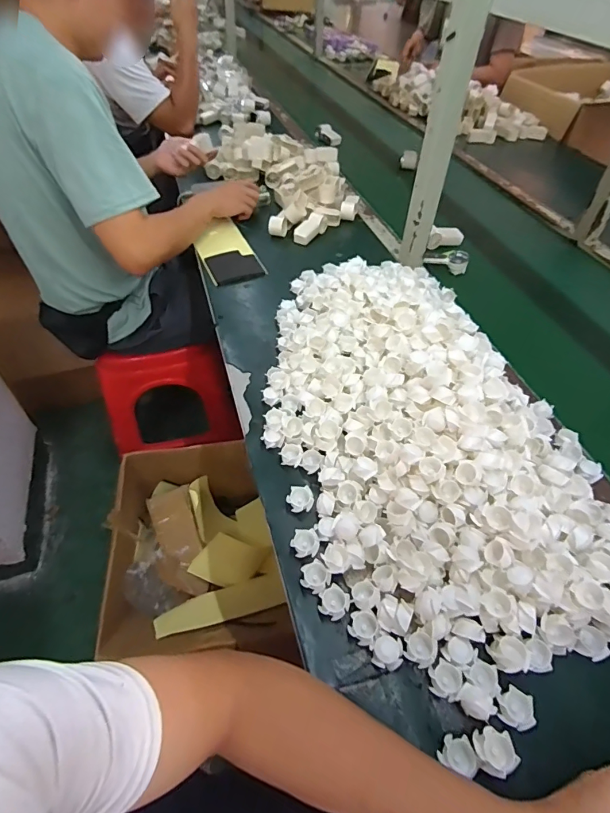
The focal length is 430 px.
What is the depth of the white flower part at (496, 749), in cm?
36.0
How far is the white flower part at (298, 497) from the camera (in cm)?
52.7
